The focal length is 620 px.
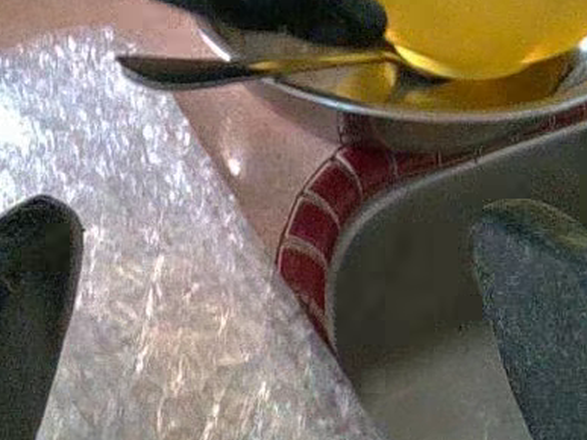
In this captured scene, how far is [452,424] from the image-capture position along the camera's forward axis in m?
0.324

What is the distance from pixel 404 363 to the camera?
0.318 meters

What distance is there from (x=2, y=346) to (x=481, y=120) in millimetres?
165

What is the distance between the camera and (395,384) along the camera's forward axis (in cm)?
32.2

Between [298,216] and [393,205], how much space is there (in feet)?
0.166

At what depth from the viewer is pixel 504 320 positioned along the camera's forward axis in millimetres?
92

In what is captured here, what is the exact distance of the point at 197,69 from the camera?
18.2 centimetres

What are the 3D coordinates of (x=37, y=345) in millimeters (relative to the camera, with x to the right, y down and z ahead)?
(-33, 16, 76)

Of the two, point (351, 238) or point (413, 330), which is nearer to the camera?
point (351, 238)

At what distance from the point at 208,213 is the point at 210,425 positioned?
64 mm

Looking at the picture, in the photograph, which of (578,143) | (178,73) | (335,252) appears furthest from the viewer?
(578,143)

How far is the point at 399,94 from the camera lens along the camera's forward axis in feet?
0.779

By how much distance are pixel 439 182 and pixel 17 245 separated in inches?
7.63

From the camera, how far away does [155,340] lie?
13.8 cm

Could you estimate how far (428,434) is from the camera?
320 mm

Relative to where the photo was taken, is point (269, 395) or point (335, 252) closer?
point (269, 395)

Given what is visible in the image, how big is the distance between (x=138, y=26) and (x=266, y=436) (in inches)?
8.74

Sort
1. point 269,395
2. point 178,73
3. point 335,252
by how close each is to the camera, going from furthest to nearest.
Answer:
point 335,252 → point 178,73 → point 269,395

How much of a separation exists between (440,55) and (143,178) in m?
0.113

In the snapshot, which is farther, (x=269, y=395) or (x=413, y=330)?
(x=413, y=330)

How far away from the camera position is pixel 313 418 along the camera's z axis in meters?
0.128

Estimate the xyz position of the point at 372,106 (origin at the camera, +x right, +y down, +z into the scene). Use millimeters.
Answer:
(24, -35, 192)

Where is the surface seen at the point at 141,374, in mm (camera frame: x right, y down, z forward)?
(-33, 33, 131)
